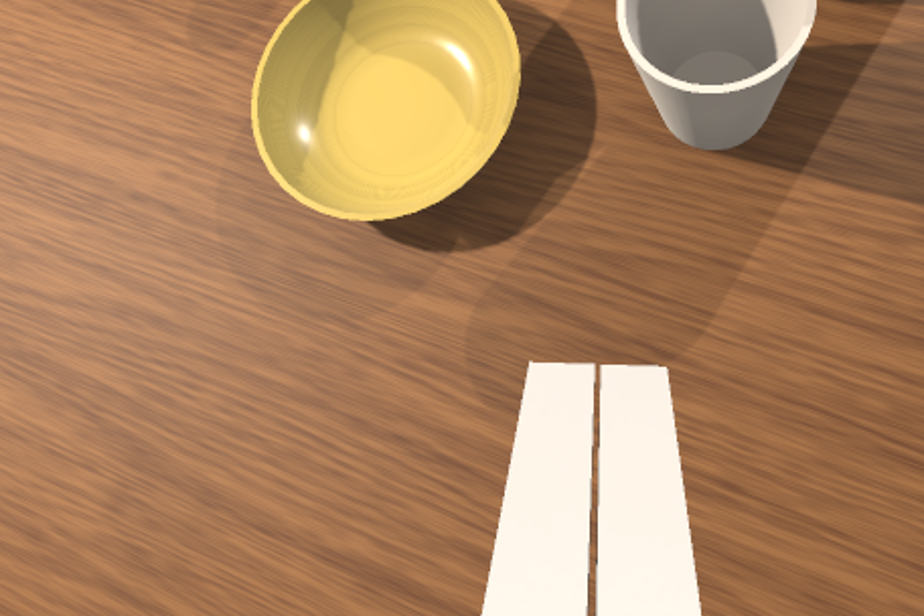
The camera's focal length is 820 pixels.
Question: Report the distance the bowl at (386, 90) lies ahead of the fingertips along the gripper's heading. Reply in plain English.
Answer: Around 11.3 inches to go.

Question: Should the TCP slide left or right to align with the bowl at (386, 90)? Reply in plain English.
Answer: Left, that's it.

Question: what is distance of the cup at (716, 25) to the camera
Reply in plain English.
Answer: 13.9 inches or so.

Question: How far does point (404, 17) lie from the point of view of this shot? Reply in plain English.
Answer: It's roughly 15.7 inches from the lens.

